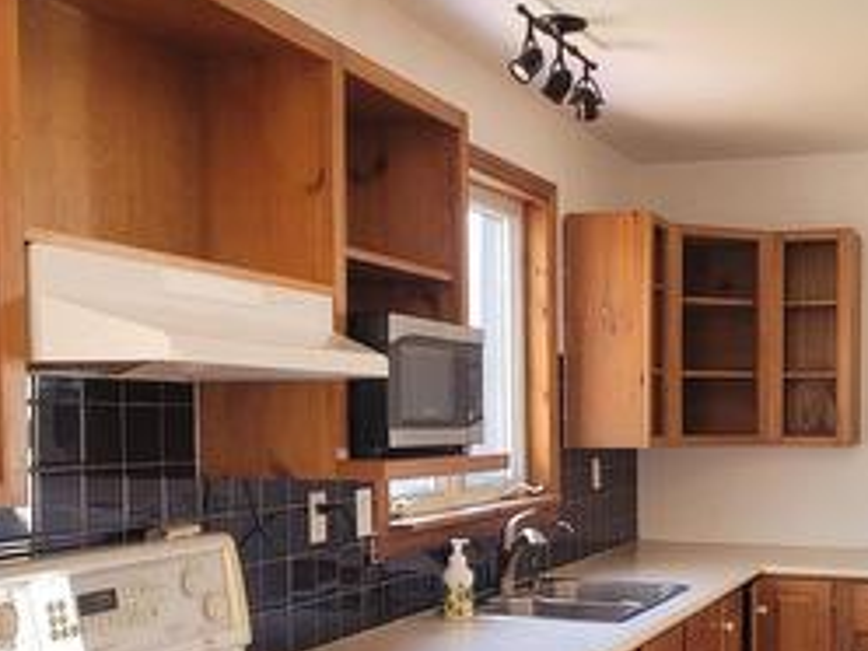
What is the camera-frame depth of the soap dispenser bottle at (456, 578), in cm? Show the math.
Edge pixels: (458, 537), (458, 619)
Actual span parallel to the image plane ≈ 20.4 cm
Span in the image = 619 - 537 = 82 px
Focal length ≈ 1310 px
Depth = focal length · actual span / span in the image = 1310 · 20.4 / 82 = 325.9 cm
